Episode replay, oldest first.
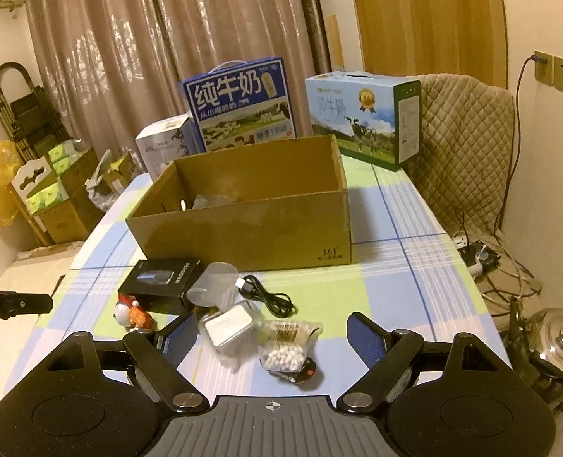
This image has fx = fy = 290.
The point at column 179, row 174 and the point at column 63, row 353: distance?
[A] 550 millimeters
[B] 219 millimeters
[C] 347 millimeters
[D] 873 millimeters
A
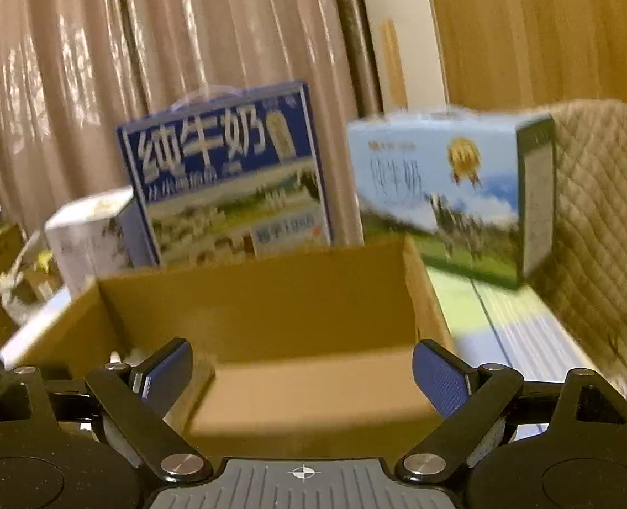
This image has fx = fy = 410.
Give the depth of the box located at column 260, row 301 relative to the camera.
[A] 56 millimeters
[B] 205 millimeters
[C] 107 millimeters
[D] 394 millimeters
D
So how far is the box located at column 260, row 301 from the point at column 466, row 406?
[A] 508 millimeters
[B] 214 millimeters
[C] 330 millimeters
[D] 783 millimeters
C
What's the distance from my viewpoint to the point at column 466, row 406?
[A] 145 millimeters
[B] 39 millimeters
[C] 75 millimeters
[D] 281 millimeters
C
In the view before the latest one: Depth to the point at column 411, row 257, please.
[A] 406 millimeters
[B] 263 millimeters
A
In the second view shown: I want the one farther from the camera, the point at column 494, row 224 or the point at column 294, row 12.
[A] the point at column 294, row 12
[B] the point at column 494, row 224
A
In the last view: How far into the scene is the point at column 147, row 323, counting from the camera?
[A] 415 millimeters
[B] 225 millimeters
A
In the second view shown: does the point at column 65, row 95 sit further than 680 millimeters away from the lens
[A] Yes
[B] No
A
